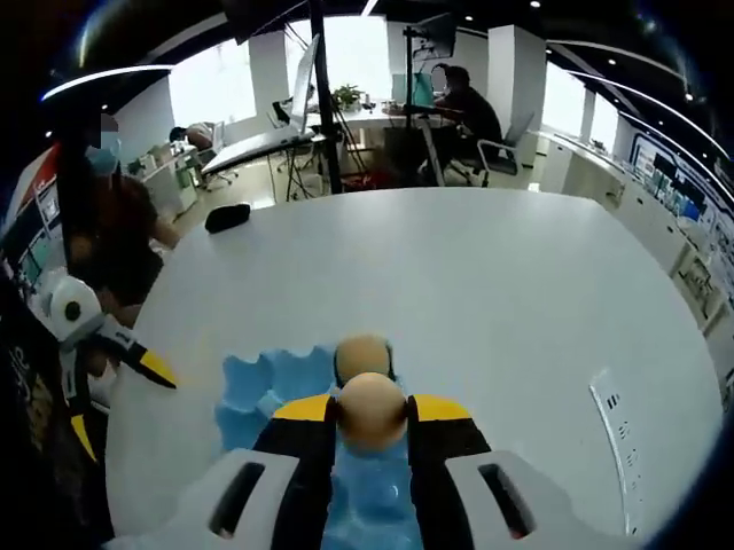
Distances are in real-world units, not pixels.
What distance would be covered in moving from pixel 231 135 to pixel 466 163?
13.223 feet

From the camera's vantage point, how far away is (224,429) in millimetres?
131

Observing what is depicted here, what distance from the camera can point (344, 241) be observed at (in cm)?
33.9

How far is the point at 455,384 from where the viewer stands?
186 mm

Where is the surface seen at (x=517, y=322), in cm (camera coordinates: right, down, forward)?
(16.0, 4.2, 22.6)

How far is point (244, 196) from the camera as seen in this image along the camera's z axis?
7.998ft

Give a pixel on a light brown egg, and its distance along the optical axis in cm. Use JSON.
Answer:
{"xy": [369, 410], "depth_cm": 9.6}

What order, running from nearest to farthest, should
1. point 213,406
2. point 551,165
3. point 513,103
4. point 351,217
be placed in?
point 213,406, point 351,217, point 551,165, point 513,103

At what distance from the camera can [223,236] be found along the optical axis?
375 mm

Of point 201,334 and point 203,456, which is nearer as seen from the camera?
point 203,456

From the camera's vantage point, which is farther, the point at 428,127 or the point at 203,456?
the point at 428,127

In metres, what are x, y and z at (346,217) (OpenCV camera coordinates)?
(-0.039, -0.110, 0.386)

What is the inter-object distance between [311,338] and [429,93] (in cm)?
161.1

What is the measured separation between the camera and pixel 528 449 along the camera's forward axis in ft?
0.435

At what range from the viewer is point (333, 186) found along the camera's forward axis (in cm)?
69.0

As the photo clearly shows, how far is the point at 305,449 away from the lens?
0.201ft

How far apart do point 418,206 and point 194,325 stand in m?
0.393

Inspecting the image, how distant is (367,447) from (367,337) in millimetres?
78
